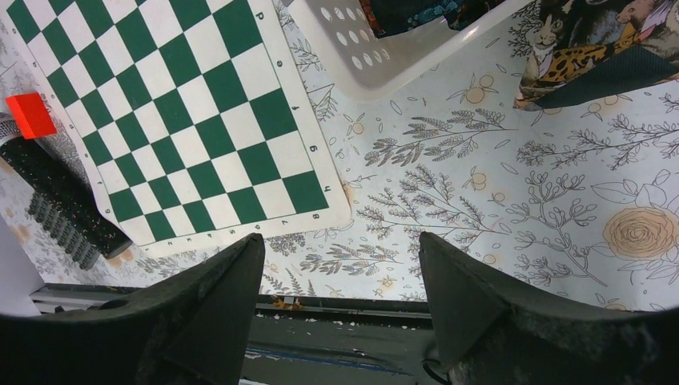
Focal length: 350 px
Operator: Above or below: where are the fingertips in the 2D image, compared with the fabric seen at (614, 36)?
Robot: below
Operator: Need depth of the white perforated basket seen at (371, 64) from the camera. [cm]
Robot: 19.7cm
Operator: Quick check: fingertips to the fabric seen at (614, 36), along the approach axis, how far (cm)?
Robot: 5.6cm
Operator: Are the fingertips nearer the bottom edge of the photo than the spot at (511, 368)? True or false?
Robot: false
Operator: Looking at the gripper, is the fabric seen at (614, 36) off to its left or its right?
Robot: right
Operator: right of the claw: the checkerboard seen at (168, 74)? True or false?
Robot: false
